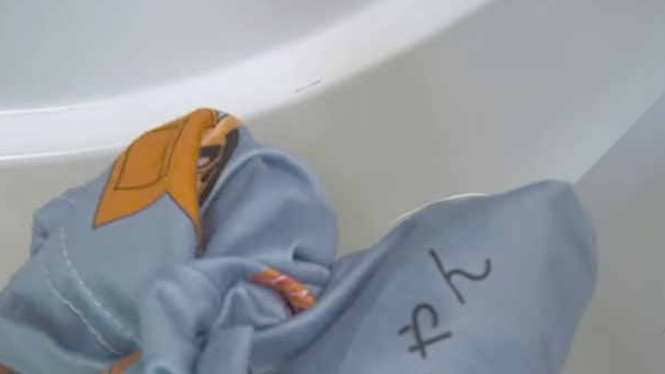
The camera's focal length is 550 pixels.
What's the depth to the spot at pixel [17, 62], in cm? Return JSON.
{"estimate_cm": 17.0}
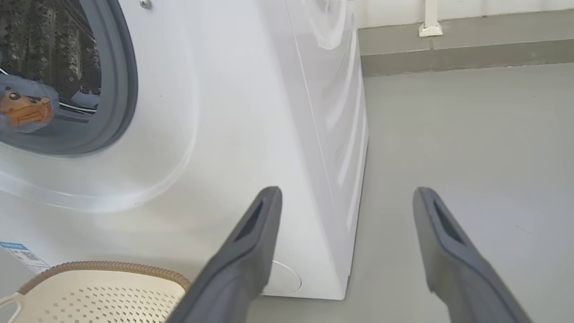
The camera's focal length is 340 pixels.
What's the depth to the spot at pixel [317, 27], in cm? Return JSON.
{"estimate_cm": 34.5}
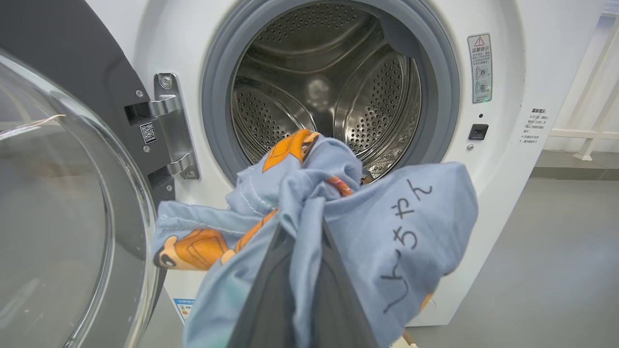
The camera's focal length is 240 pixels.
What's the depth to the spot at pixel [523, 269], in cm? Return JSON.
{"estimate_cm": 66.4}
